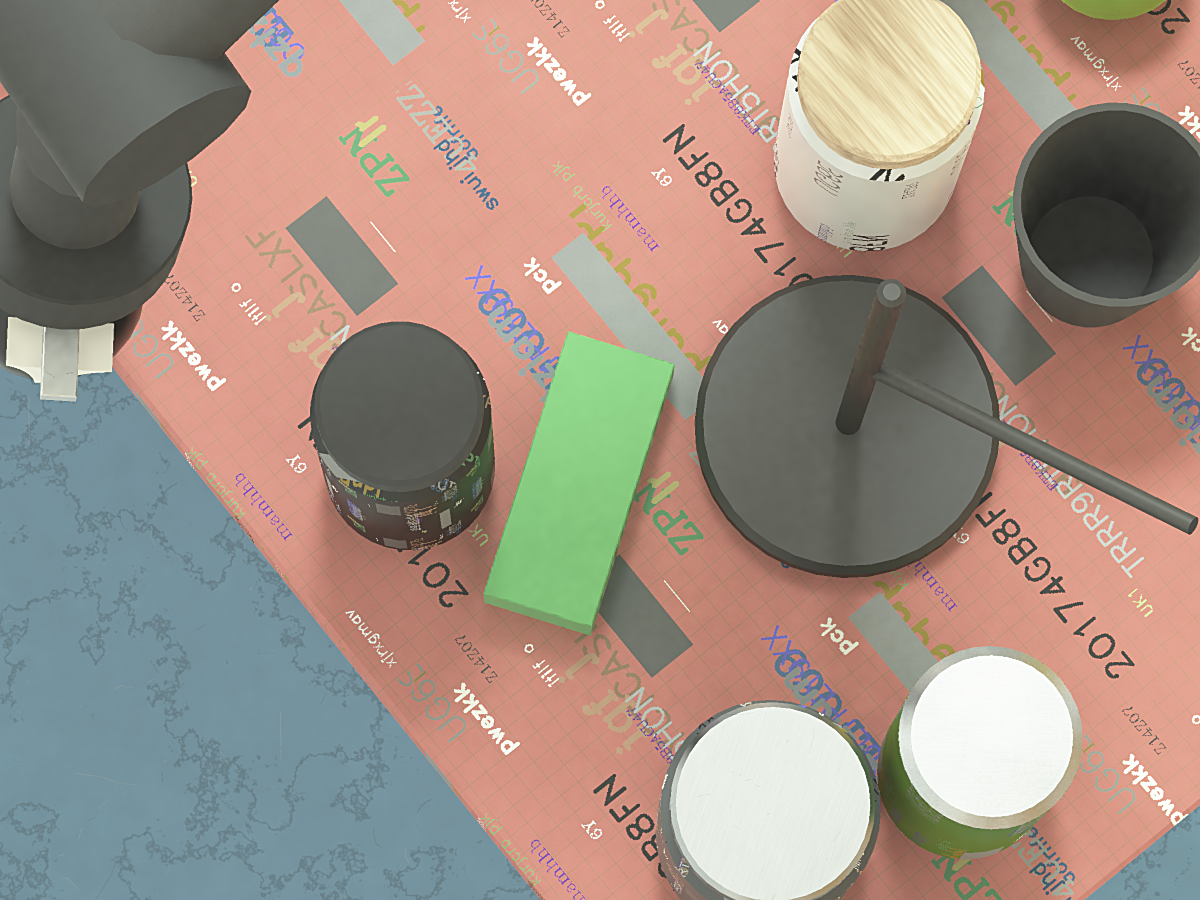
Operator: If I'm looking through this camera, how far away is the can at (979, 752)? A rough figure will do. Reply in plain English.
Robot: Depth: 1.7 m.
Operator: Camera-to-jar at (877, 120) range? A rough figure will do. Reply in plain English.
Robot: Approximately 1.7 m.
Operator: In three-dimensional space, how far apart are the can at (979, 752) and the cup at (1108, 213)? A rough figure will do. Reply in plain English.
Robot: approx 0.3 m
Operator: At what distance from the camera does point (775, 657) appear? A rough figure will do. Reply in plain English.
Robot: Its depth is about 1.8 m.
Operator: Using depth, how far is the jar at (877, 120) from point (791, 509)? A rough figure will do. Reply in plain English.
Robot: That's roughly 0.2 m.
